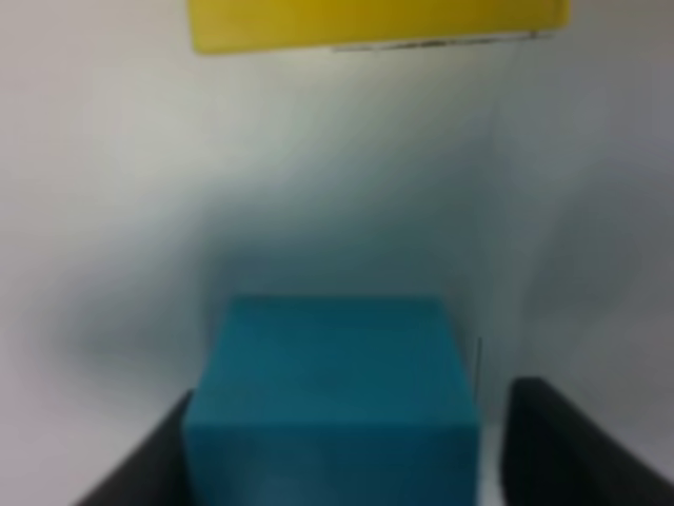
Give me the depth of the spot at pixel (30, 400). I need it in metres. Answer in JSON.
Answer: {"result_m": 0.132}
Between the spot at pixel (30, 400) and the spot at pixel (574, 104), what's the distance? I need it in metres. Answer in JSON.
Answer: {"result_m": 0.120}
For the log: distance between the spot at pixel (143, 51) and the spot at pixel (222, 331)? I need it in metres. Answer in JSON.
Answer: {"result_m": 0.051}
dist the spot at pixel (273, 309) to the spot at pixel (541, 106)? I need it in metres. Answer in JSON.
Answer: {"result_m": 0.061}
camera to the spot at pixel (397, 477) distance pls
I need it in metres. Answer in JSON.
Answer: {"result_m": 0.095}
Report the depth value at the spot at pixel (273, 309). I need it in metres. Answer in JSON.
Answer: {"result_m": 0.123}
